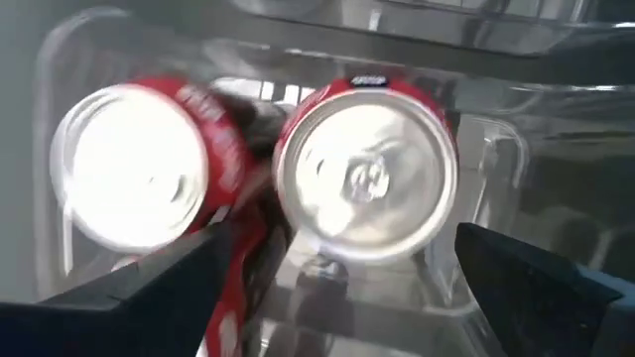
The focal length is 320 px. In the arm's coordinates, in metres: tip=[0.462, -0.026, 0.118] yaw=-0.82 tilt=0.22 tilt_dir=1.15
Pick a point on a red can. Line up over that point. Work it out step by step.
Red can: pixel (366, 178)
Where the gripper would land: (350, 237)
Error right in the image ≈ 0.005 m
Error up in the image ≈ 0.023 m
Image right, in the arm's axes = (cos(yaw), sin(yaw)) = (cos(-0.82), sin(-0.82)) = (0.682, -0.731)
Image up, in the arm's axes = (-sin(yaw), cos(yaw)) = (0.731, 0.682)
Move = error right * image right + error up * image up = 0.005 * (0.682, -0.731) + 0.023 * (0.731, 0.682) = (0.020, 0.012) m
Goal = tip + move = (0.462, -0.026) + (0.020, 0.012) = (0.482, -0.014) m
Distance to move = sqrt(0.020^2 + 0.012^2) = 0.023 m
Lined up to begin with (within 0.02 m)? 0.023 >= 0.02, so no
